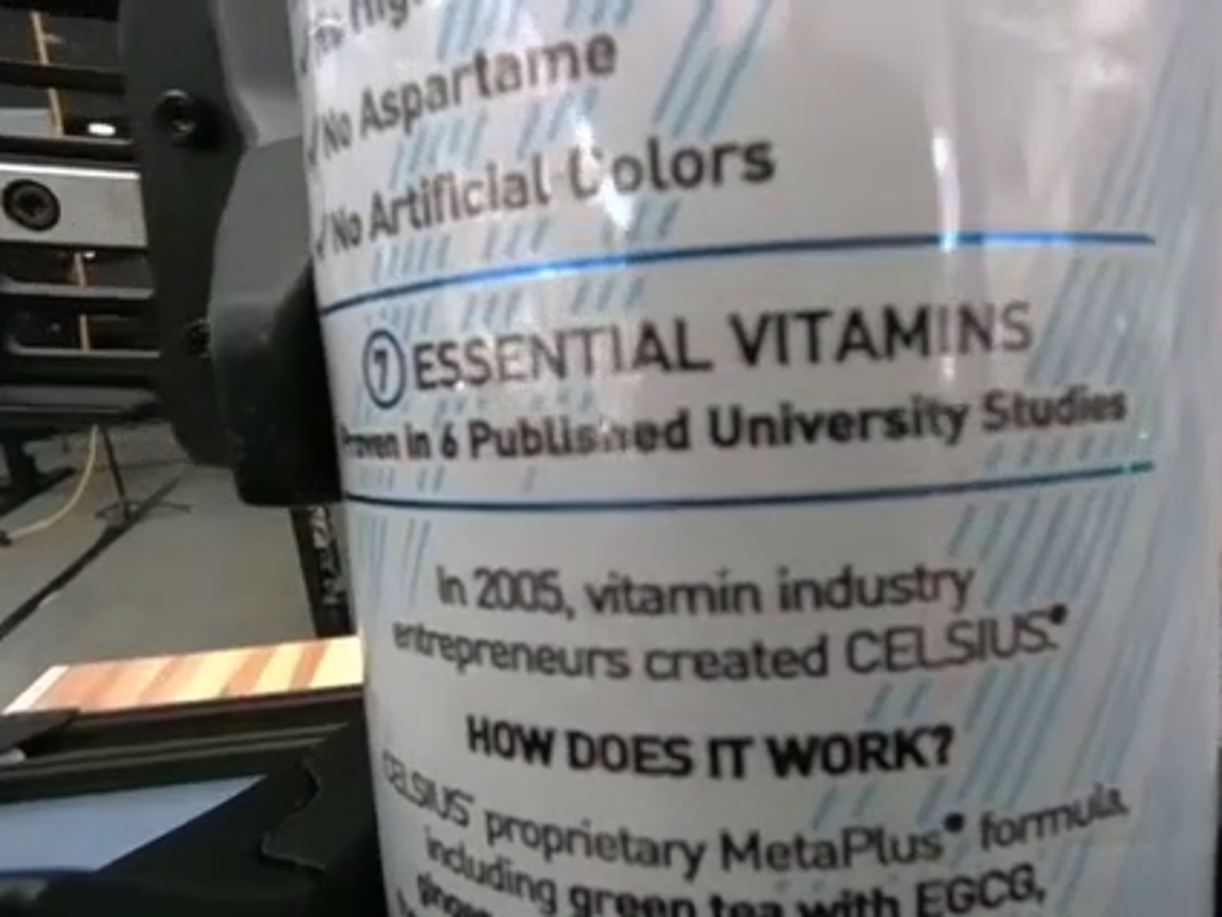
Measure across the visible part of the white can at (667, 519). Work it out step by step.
True size ~ 5.2 cm
Edge pixels: (347, 519), (1220, 519)
Size in pixels = 1220 - 347 = 873 px
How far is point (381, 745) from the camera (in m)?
0.061
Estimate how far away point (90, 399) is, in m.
0.159
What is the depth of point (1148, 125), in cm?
4.7
